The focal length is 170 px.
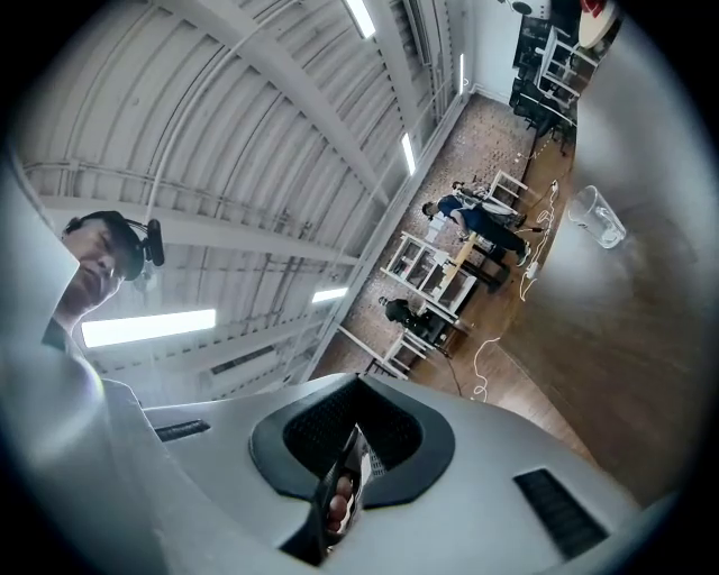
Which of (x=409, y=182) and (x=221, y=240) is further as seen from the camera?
(x=409, y=182)

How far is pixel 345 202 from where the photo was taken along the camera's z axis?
329.4cm

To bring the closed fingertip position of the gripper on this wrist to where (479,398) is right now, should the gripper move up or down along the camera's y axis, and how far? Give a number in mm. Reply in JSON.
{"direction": "down", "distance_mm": 1085}

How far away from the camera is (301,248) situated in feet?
8.39

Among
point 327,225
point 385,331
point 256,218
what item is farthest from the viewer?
point 385,331

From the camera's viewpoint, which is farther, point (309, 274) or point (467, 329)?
point (309, 274)

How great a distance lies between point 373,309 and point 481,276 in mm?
3144

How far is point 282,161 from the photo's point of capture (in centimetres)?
174.5

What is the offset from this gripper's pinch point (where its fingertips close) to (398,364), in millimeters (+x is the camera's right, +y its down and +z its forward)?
(1225, 2234, 4724)

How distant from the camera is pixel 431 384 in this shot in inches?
104.94

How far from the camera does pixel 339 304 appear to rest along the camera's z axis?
204.81 inches

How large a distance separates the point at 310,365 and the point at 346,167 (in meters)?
5.52

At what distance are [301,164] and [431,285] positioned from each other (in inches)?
148.17

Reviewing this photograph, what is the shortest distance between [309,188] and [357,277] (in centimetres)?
302.1

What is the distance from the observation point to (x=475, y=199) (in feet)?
6.18

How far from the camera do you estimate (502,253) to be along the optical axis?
9.056ft

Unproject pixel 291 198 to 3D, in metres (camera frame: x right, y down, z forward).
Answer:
(-0.974, -1.334, 2.219)

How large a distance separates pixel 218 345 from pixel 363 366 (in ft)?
13.42

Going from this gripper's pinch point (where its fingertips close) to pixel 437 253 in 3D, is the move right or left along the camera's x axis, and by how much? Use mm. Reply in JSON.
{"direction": "right", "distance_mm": 1357}

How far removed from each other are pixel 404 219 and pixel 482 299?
9.625 ft

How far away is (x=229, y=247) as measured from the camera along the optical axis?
5.049ft

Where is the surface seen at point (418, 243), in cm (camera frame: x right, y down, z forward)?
(151.4, -115.7, 404.3)

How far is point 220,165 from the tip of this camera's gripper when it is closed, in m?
2.21

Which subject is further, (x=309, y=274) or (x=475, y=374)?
(x=309, y=274)

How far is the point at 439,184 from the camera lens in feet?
13.06

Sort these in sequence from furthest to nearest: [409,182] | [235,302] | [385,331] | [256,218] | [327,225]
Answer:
[385,331] > [409,182] > [327,225] > [235,302] > [256,218]

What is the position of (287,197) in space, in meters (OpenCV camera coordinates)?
(-1.016, -1.320, 2.151)
